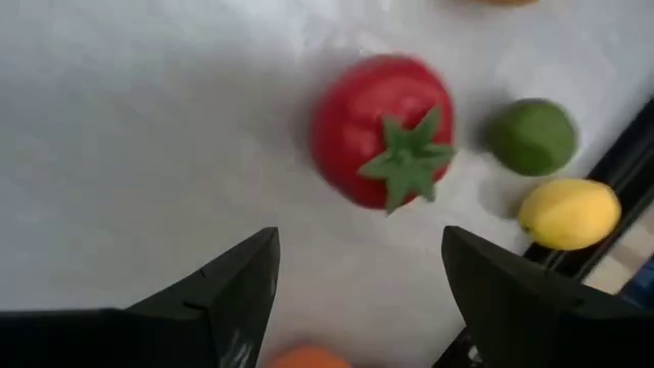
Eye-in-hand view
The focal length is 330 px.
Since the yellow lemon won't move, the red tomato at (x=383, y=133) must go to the right in the image to meet it.
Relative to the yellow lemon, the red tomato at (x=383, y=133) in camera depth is closer.
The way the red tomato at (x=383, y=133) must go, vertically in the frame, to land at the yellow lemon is down.
